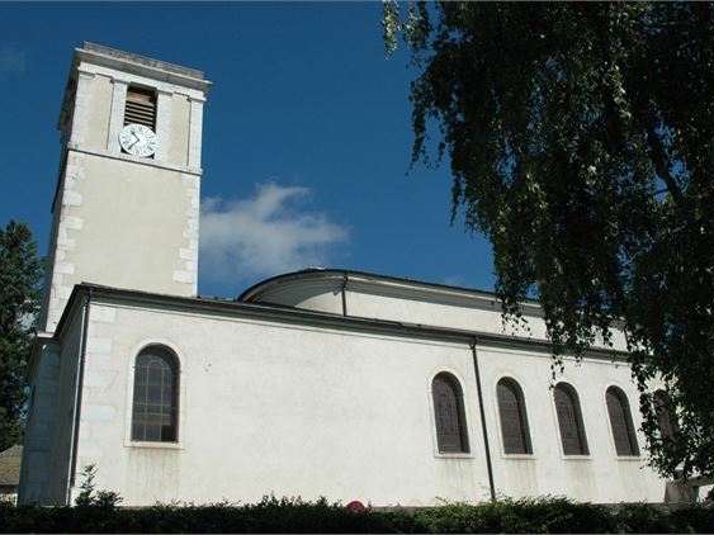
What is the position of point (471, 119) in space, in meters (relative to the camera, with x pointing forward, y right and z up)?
(9.79, 1.67, 2.16)

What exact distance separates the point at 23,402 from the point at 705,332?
37.9 meters

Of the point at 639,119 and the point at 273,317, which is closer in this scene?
the point at 639,119

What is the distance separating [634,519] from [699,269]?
21.5 ft

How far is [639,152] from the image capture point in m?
8.86

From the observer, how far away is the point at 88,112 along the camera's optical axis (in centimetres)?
1977

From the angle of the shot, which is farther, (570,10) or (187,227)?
(187,227)

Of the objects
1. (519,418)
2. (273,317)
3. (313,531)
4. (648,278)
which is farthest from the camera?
(519,418)

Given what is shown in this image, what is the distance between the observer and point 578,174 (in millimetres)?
9219

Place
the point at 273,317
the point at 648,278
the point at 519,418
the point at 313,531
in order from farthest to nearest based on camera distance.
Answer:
1. the point at 519,418
2. the point at 273,317
3. the point at 313,531
4. the point at 648,278

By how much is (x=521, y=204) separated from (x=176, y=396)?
9.05 meters

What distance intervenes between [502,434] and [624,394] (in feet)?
17.9

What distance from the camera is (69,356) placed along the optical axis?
1544 cm

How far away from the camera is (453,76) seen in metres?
9.92

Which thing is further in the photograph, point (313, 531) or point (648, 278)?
point (313, 531)

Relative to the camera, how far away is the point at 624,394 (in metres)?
21.7

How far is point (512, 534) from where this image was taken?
471 inches

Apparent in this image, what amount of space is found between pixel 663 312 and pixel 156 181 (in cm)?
1539

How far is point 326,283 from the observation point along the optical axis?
69.2ft

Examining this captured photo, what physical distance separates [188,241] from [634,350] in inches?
535

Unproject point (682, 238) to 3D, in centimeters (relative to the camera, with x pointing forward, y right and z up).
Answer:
(818, 395, 35)

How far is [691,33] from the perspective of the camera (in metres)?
9.03

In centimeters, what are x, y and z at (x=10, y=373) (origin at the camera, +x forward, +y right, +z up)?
(3690, -1943, -594)
